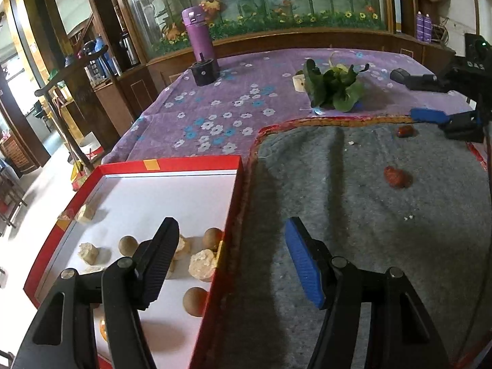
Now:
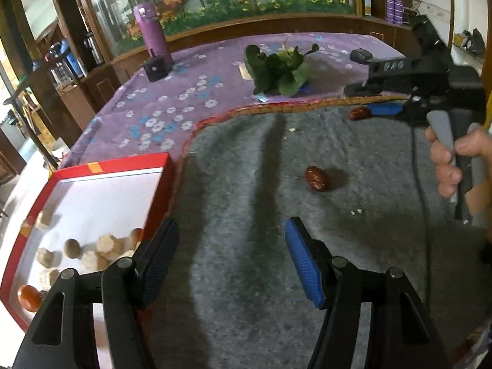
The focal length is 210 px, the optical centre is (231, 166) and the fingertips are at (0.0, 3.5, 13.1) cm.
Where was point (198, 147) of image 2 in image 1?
[267, 152]
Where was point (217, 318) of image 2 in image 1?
[297, 313]
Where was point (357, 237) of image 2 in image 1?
[410, 240]
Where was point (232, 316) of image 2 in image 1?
[311, 310]
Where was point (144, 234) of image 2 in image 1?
[224, 234]
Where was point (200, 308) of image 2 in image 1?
[280, 305]
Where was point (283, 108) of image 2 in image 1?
[341, 122]
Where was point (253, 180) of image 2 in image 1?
[324, 186]
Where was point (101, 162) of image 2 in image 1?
[159, 160]
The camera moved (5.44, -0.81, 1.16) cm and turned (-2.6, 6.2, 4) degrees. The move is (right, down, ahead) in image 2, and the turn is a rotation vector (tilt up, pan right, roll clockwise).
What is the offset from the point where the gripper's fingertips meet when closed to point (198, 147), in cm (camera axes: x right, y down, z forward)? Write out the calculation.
Match in image 1: (267, 152)
Lens distortion: small
With the camera's turn undone = (267, 152) rotated by (2.6, -6.2, -4) degrees = (243, 141)
Parallax in x = 243 − 198 = 45 px
Pixels from centre = 243 − 231 = 12 px
Depth = (focal length × move right − pixels from centre × move ahead) ÷ parallax = (210 × 5.44 − 12 × 1.16) ÷ 45 = (1142.4 − 13.92) ÷ 45 = 1128.48 ÷ 45 = 25.1 cm
Right of the camera = (x − centre x) × depth ÷ focal length = (198 − 231) × 25.1 ÷ 210 = -3.9 cm
Down from the camera = (y − centre y) × depth ÷ focal length = (147 − 166) × 25.1 ÷ 210 = -2.3 cm
From the fingertips = (right, down, depth) − fingertips = (-3.9, -2.3, 25.1) − (0.0, 3.5, 13.1) = (-3.9, -5.8, 12.0) cm
Is that point where the fingertips would close? no
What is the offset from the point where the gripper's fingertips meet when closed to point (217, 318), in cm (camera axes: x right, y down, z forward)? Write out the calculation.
Match in image 1: (297, 313)
Lens distortion: too large to triangulate
Depth ≈ 12.5 cm
Right of the camera ≈ -1.0 cm
Down from the camera ≈ 11.2 cm
From the fingertips = (right, down, depth) − fingertips = (-1.0, 11.2, 12.5) − (0.0, 3.5, 13.1) = (-1.0, 7.7, -0.6) cm
Is that point where the fingertips would close? no
